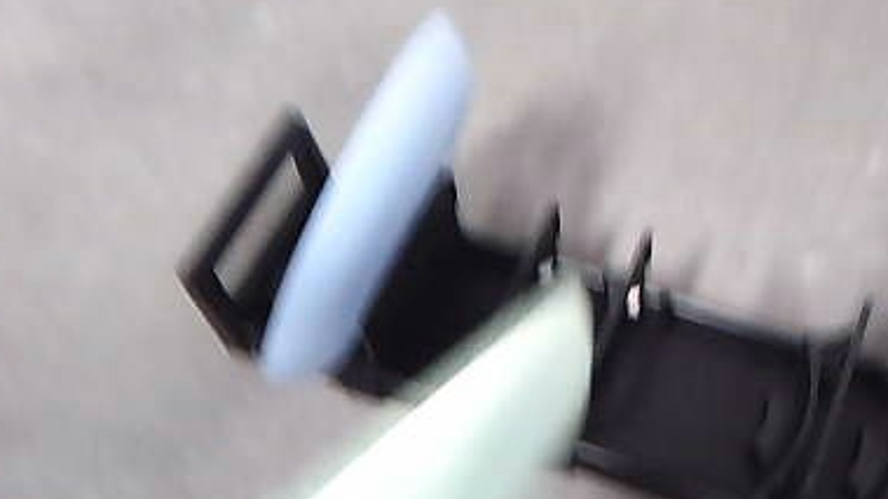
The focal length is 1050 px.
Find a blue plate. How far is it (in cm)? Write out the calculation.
Position in the image: (369, 200)
Edge pixels: (278, 379), (461, 38)
Apparent span = √((461 - 278)² + (379 - 38)²) = 387 px
Real span ≈ 17.8 cm
Depth = focal length × real span / apparent span = 1050 × 17.8 / 387 = 48.3 cm
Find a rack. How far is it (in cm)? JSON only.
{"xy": [788, 420], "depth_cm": 55.4}
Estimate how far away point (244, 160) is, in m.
0.69
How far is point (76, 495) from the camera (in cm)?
58.1
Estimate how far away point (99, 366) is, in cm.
62.0
